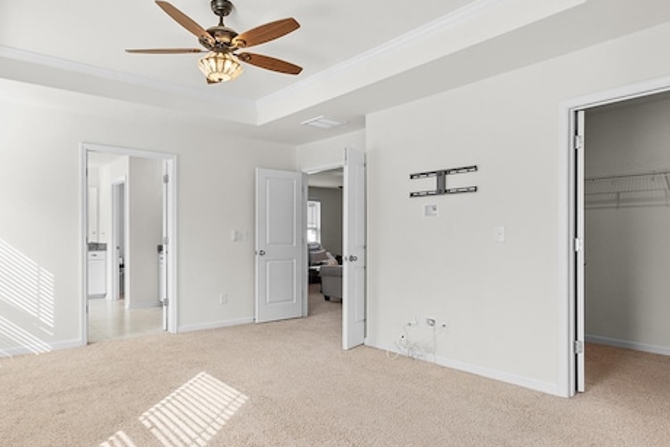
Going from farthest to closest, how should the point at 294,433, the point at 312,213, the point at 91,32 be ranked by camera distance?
the point at 312,213 → the point at 91,32 → the point at 294,433

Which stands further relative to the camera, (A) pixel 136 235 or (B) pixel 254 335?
(A) pixel 136 235

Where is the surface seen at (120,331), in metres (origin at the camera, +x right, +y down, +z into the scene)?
(-2.59, 1.30, 5.16)

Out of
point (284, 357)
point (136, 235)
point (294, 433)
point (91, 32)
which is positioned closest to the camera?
point (294, 433)

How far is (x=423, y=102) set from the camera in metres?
4.30

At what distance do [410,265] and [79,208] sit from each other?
11.2 ft

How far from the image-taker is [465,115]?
3.99 meters

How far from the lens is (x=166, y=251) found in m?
5.18

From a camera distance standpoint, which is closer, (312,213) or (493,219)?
(493,219)

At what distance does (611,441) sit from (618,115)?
146 inches

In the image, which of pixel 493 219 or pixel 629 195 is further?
pixel 629 195

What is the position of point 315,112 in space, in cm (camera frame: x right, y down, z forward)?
(-22, -113, 470)

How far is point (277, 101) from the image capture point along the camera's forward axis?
16.1 feet

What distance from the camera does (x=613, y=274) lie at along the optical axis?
16.9 ft

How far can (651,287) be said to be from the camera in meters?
4.89

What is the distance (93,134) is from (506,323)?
4.34 meters

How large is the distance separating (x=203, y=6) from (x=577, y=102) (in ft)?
8.66

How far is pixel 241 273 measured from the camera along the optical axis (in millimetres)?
5773

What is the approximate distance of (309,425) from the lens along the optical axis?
8.83 ft

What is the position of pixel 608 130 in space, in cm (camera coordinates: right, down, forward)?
(287, -98, 520)

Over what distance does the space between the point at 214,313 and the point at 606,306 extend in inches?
174

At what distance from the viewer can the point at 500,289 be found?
374 cm

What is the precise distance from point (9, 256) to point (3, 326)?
0.66 m
